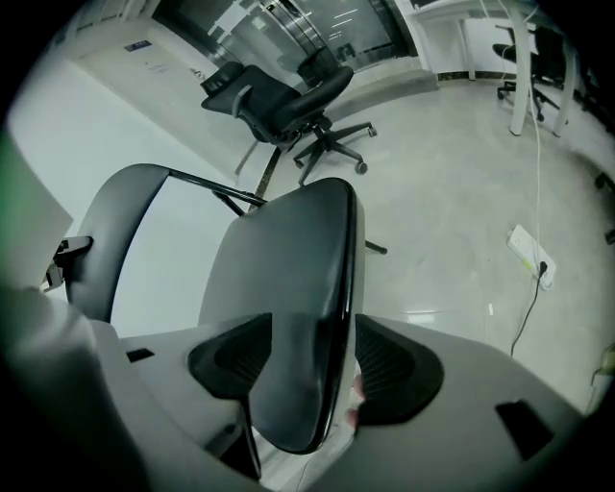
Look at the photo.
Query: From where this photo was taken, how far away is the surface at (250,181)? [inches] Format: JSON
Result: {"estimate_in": 48.1}
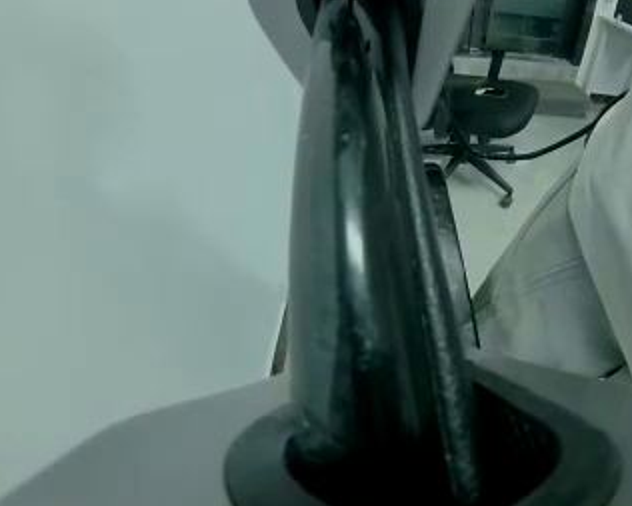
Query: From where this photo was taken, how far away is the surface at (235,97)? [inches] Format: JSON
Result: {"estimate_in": 29.2}
